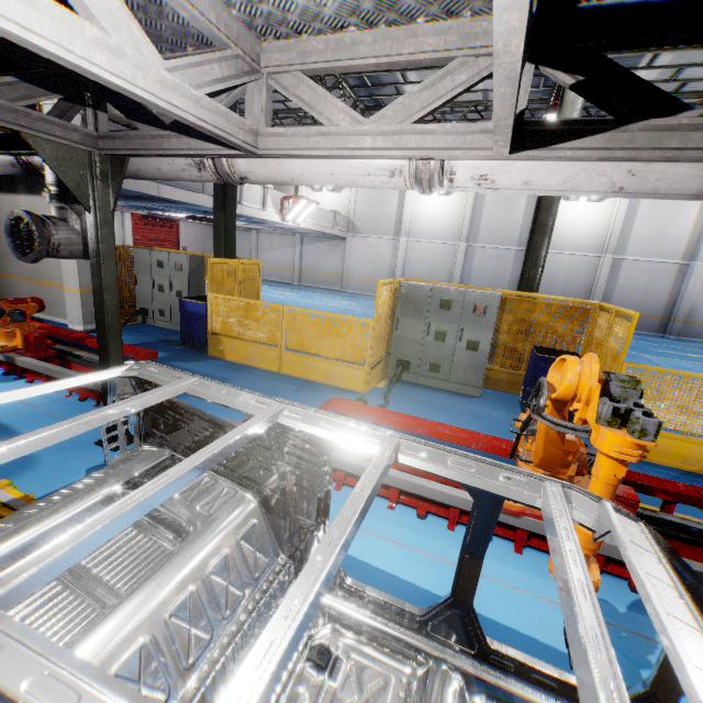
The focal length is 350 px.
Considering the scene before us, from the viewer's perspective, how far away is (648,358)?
1339 cm

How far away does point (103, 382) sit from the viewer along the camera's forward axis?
428 centimetres

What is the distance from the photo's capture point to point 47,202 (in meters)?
9.02

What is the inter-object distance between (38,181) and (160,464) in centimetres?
1064

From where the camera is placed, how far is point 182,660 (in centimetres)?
166

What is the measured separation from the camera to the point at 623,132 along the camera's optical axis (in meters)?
2.16

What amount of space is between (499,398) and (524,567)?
469 centimetres

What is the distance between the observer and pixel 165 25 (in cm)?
272

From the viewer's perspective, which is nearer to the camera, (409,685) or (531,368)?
(409,685)

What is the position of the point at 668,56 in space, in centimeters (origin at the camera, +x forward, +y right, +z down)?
(1034, 932, -867)

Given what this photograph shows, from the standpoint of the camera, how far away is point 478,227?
22.1 metres

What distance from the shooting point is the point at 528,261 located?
8039 mm

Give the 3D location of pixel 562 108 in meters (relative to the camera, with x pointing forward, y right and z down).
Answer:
(7.24, 4.36, -5.01)

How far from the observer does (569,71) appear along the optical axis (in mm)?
2197

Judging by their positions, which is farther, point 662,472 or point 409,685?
point 662,472

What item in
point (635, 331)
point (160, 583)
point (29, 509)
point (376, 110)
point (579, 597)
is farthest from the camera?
point (635, 331)

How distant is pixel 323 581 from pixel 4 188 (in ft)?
44.7

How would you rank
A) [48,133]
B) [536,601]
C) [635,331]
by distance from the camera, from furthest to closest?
1. [635,331]
2. [48,133]
3. [536,601]

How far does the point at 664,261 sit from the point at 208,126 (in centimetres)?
2475

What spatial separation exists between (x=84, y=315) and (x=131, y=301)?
1485 millimetres

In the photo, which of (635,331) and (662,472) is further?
(635,331)

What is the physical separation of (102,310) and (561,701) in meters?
5.07

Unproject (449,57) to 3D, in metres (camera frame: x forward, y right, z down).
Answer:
(2.38, 0.67, -1.99)
